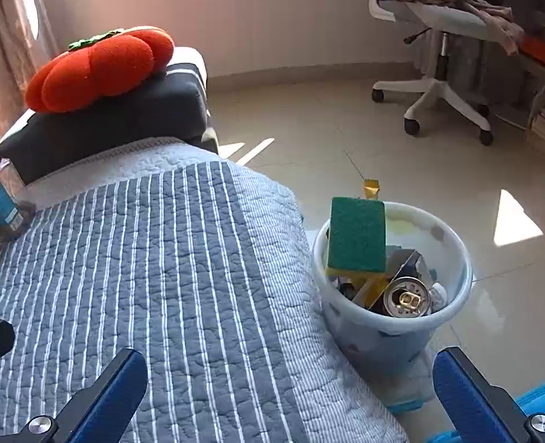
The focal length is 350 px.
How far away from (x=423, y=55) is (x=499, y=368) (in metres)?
1.62

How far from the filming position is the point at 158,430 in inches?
10.92

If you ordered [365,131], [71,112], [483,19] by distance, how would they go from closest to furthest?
1. [71,112]
2. [483,19]
3. [365,131]

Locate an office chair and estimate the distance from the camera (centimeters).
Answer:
(435,15), 88.8 centimeters

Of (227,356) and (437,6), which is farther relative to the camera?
(437,6)

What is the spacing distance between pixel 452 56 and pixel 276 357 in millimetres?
1630

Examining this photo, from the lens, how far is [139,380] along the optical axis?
3.94 inches

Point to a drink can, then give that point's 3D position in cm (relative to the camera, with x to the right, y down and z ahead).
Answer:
[408,299], at (13.8, 7.8, 32.4)

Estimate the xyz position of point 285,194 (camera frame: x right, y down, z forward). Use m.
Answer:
(0.022, -0.045, 0.576)

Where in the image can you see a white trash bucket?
(454,293)

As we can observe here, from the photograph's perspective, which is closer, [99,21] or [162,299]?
[162,299]

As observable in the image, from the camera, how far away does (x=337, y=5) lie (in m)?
1.48

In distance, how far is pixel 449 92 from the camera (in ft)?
4.03

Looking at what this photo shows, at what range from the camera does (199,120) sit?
72.6cm

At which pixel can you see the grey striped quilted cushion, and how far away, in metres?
(155, 285), 0.418 metres

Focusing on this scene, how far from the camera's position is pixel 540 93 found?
1069mm

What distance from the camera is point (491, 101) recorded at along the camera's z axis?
145.2cm

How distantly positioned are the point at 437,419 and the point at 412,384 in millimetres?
155

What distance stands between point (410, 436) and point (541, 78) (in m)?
1.62

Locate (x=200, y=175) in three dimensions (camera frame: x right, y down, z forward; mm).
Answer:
(-124, -79, 578)

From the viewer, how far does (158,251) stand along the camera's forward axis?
1.519 ft
